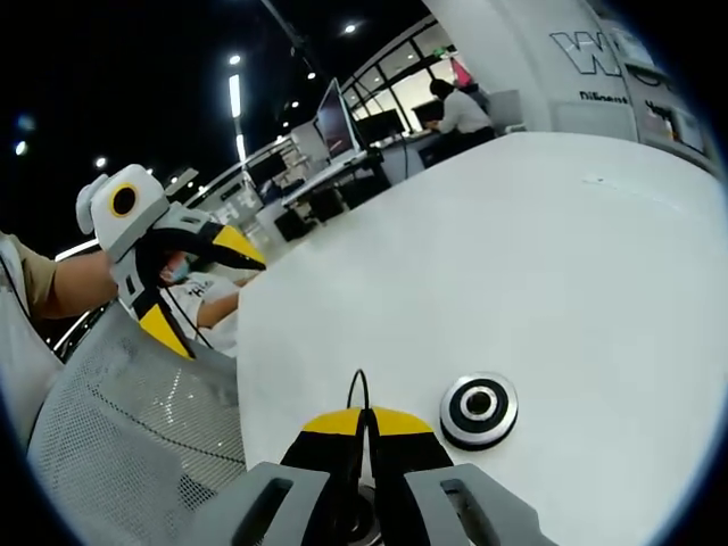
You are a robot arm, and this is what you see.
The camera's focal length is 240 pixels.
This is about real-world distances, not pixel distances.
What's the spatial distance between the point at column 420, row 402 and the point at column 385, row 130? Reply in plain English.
I'd say 2.621 metres.
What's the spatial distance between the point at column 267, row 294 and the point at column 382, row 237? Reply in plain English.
I'd say 0.217 metres.
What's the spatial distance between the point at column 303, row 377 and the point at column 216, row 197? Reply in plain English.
I'd say 5.061 metres.
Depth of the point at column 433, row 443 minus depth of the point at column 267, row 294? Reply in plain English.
Estimated -0.326 metres.
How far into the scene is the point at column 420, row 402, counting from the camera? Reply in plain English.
The camera is 0.139 metres from the point at column 420, row 402.
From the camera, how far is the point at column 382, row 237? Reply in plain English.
Depth: 0.363 metres.
